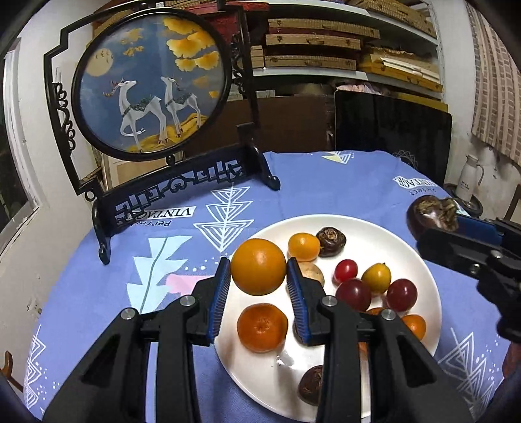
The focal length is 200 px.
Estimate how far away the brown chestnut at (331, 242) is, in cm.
26.7
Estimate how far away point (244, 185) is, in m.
0.450
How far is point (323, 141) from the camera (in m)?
1.054
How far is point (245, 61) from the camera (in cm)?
32.2
